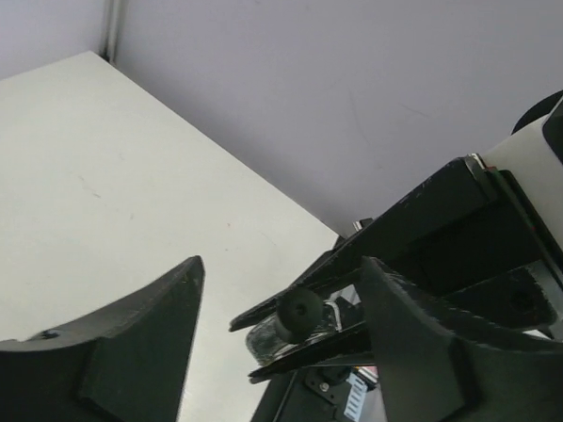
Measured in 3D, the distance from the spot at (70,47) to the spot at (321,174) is 0.603 metres.
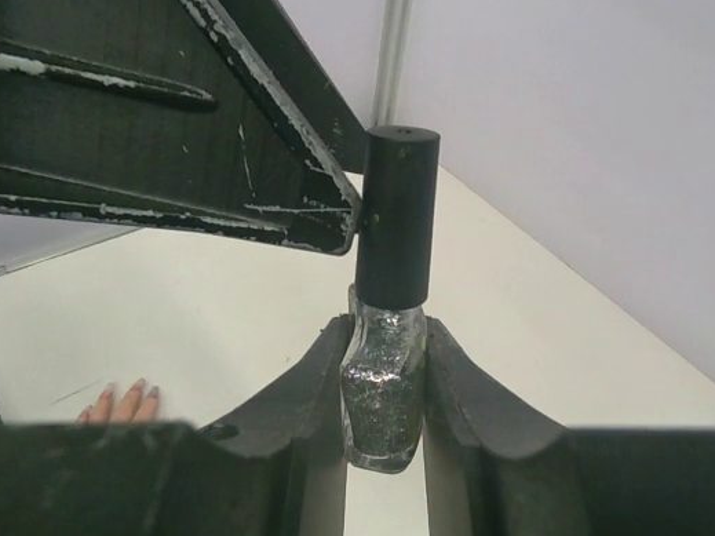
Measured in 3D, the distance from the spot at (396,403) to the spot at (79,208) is 0.071 metres.
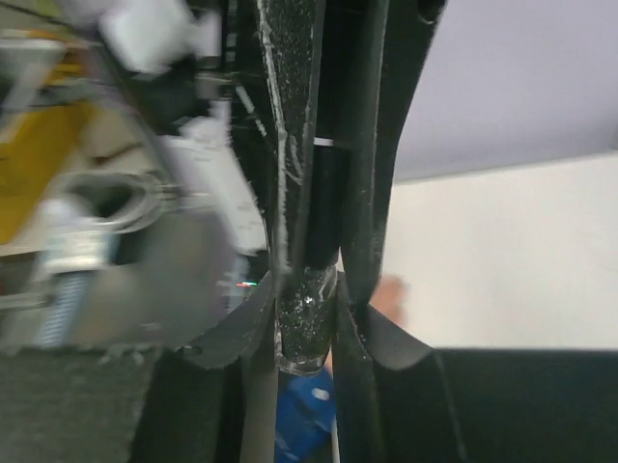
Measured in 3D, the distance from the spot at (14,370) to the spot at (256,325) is 0.061 metres.
